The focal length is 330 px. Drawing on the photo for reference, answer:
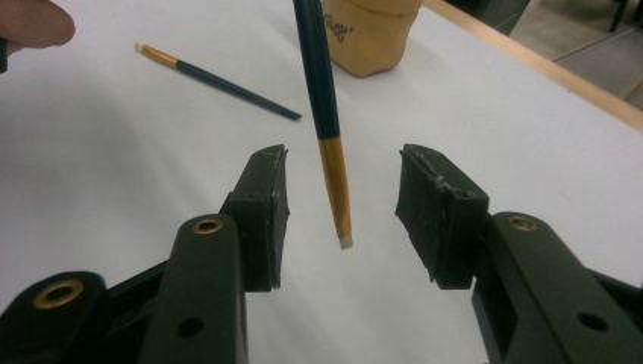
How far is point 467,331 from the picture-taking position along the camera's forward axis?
0.16m

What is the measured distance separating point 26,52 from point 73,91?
0.06 metres

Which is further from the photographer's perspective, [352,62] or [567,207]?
[352,62]

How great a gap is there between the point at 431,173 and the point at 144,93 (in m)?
0.22

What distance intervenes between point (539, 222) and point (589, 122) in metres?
0.31

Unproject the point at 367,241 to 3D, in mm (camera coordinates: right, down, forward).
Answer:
(26, 34, 186)

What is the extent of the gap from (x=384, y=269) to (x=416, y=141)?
0.11m

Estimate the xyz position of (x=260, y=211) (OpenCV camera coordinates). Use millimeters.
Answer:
(-14, 7, 77)

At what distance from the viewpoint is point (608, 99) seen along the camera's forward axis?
379mm

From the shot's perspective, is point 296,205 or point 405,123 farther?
point 405,123

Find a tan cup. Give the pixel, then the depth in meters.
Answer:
[372,35], 0.261 meters

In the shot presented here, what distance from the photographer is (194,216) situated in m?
0.18

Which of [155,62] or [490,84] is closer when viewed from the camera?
[155,62]

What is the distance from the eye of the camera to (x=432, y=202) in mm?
84

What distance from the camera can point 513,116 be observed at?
0.954 feet

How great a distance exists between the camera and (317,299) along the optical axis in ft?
0.53

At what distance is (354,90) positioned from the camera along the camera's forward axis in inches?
10.96

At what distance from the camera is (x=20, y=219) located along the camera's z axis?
0.16 m
